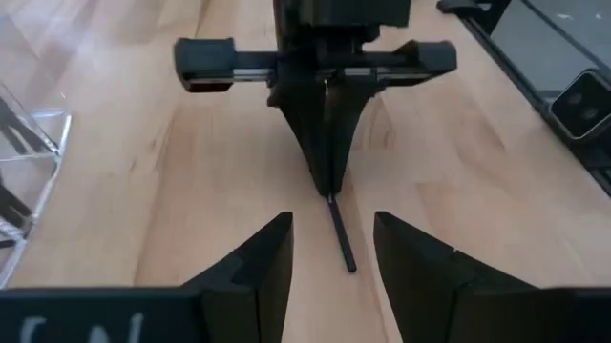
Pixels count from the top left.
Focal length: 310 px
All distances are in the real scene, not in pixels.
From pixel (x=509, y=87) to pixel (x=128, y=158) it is 362 millimetres.
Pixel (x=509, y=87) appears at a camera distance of 317 millimetres.
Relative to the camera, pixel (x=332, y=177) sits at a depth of 209 millimetres.
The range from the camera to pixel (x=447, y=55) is 203 millimetres.
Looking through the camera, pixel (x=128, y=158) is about 229 millimetres away.
